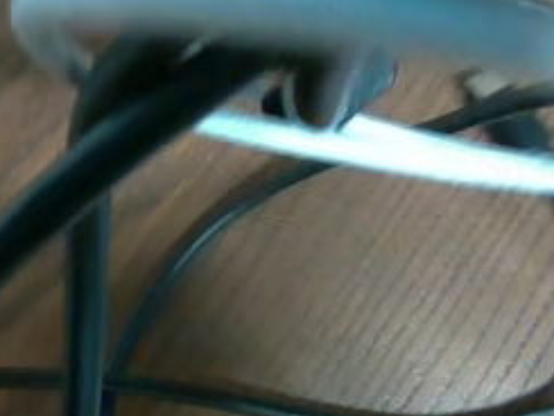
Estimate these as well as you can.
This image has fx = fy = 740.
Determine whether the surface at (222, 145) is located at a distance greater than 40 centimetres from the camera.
No.

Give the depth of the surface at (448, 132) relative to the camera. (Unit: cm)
19.6 centimetres from the camera.

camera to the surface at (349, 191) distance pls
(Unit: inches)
7.5 inches or so.

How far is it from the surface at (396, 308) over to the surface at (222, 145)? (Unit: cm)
6.1 centimetres or so.

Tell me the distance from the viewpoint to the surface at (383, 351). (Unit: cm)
Roughly 18.3 centimetres from the viewpoint.

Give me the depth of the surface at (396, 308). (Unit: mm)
It's 185 millimetres away.

